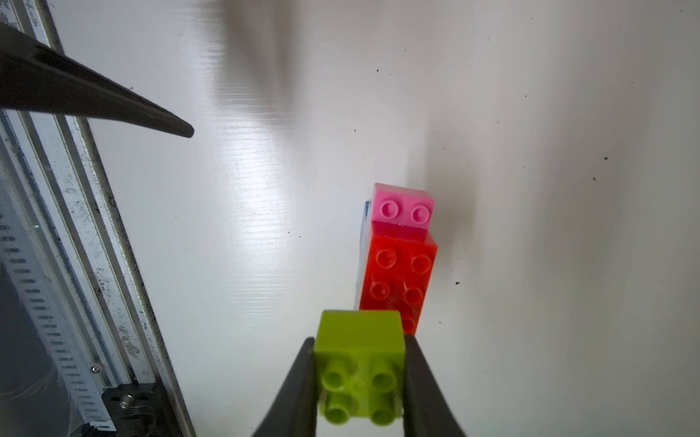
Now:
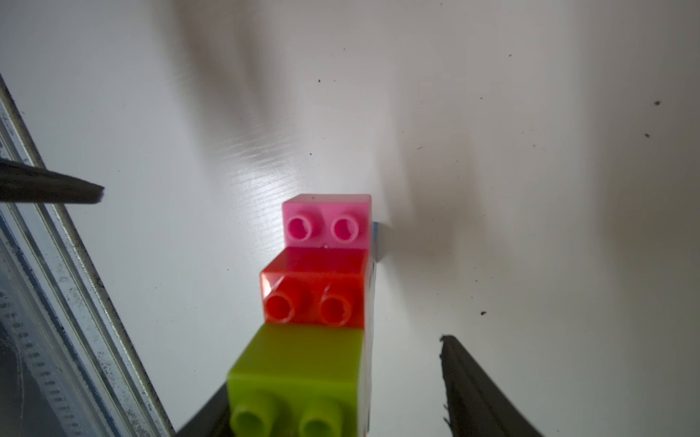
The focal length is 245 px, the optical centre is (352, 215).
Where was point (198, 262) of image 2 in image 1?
[225, 202]
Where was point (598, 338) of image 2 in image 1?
[526, 312]
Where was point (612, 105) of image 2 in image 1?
[580, 151]
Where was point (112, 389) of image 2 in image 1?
[106, 305]
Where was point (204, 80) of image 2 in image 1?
[270, 35]
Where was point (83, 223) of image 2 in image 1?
[104, 139]
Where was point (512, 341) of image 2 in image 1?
[470, 307]
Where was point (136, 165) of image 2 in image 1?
[180, 97]
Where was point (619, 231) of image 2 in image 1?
[559, 241]
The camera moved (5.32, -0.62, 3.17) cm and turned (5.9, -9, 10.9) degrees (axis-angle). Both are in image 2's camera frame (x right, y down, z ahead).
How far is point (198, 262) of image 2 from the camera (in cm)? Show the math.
In image 1: (225, 202)
Lens distortion: small
Without the rotation = (225, 202) rotated by (-5.9, 9, -10.9) degrees = (272, 246)
Parallax in x = 272 - 198 = 74 px
Pixels from centre = 272 - 352 = -80 px
Depth = (focal length × move right - pixels from centre × move ahead) / parallax = (245 × 5.32 - (-80) × 3.17) / 74 = (1303.4 - (-253.6)) / 74 = 1557 / 74 = 21.0 cm
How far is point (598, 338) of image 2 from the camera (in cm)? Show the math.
In image 1: (526, 312)
Lens distortion: small, but non-square pixels can throw off triangulation
Estimated depth ≈ 18.5 cm
